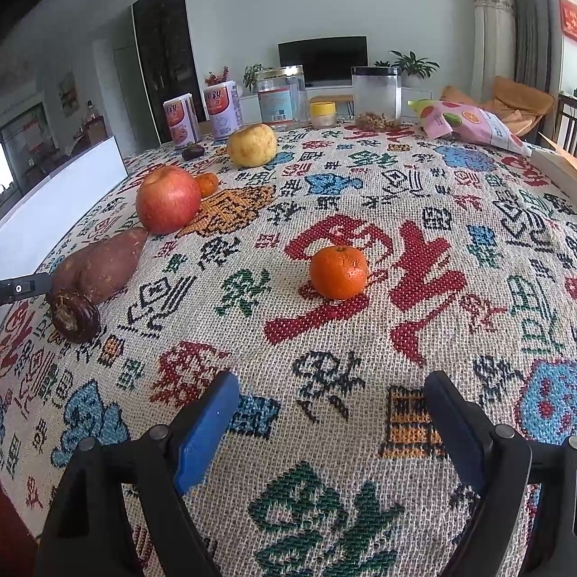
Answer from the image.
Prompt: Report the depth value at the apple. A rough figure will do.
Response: approx. 8 inches

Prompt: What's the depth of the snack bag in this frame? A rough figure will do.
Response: approx. 13 inches

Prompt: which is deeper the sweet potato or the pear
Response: the pear

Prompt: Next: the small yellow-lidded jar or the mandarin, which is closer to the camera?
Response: the mandarin

